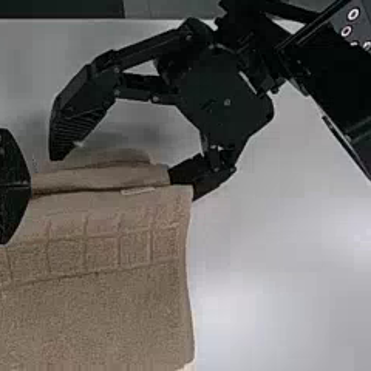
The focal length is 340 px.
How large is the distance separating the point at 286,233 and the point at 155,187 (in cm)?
22.4

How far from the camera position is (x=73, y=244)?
0.819ft

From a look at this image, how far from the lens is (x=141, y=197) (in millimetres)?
270

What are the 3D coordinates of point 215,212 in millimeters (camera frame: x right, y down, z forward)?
(30, 29, 367)

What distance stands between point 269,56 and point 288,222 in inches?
10.36

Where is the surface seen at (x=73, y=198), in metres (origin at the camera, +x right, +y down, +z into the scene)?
(-0.083, 0.010, 0.241)

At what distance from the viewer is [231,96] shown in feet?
0.746

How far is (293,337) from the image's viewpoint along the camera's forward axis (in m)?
0.463

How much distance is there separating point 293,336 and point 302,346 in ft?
0.091

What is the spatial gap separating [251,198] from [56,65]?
0.818 ft

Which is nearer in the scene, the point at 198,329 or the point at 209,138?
the point at 209,138

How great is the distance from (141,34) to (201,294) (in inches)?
10.57

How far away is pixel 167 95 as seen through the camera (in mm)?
221

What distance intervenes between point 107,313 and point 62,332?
0.127ft

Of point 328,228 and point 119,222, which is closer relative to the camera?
point 119,222

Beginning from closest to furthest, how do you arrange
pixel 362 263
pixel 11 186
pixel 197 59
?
pixel 11 186
pixel 197 59
pixel 362 263

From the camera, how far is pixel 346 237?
0.507 metres

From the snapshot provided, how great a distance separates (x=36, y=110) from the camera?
25.2cm

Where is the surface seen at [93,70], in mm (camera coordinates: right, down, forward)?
(-57, -71, 200)

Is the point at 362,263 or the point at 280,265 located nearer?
the point at 280,265

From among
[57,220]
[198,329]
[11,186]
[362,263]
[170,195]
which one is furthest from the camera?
[362,263]

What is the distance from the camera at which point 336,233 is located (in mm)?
492

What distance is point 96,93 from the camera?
20.8 centimetres
